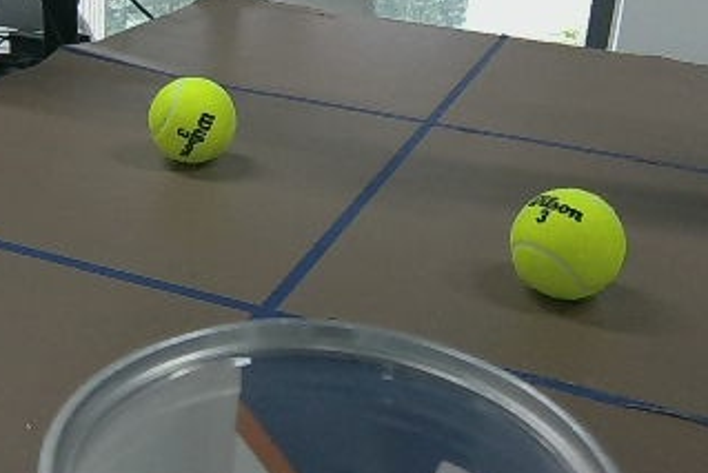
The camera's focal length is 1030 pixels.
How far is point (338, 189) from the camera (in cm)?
78.5
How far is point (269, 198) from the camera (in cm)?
75.7
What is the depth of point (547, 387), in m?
0.546
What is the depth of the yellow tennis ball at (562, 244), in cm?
61.1
